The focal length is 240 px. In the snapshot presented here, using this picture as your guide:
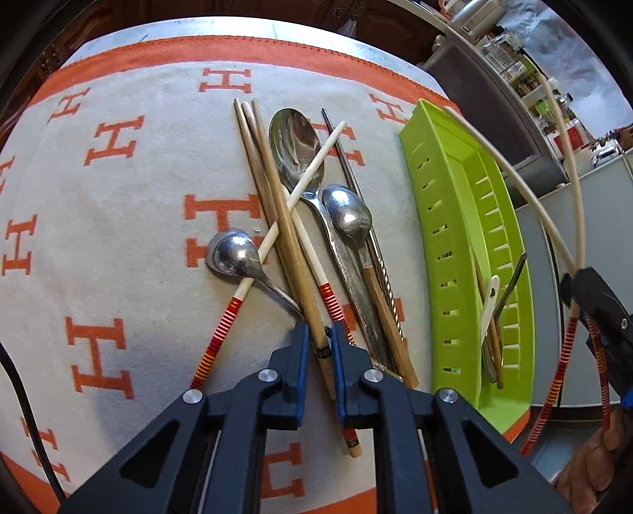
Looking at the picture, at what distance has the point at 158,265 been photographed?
11.4 cm

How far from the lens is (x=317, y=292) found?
0.142 meters

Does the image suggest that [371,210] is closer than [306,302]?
No

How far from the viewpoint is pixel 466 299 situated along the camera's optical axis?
0.444 feet

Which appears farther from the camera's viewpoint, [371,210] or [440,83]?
[440,83]

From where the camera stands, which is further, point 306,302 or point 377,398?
point 306,302

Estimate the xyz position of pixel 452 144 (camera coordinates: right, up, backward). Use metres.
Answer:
(0.156, 0.141, -0.219)

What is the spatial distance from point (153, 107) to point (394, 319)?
24.2 cm

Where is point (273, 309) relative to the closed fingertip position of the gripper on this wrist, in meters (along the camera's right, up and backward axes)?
(-0.022, 0.012, -0.001)

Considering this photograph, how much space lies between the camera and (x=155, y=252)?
0.114 m

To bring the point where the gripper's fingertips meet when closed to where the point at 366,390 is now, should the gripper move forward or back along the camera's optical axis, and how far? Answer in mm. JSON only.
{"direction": "back", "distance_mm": 55}

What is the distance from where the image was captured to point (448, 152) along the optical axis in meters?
0.231

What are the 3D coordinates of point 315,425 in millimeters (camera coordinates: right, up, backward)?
(1, -92, -122)

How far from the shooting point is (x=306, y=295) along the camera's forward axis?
127 mm

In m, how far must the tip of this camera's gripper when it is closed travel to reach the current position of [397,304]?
0.065

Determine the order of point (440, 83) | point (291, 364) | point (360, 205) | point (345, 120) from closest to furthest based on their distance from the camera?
point (291, 364)
point (360, 205)
point (345, 120)
point (440, 83)

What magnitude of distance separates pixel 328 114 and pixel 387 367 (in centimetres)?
20.7

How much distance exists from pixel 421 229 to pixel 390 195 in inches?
1.52

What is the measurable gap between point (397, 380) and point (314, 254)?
3.44 inches

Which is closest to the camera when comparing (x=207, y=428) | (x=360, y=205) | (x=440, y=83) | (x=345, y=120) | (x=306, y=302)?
(x=207, y=428)

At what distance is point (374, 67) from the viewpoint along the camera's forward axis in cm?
24.5

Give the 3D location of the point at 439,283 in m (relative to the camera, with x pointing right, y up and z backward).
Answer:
(0.092, -0.011, -0.163)

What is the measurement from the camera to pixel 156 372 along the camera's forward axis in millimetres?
100

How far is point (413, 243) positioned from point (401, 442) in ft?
0.509

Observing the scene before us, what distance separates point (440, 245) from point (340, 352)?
0.118 meters

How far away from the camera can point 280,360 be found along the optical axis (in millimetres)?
91

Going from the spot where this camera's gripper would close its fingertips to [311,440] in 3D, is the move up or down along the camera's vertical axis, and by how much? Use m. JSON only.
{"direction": "down", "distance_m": 0.068}
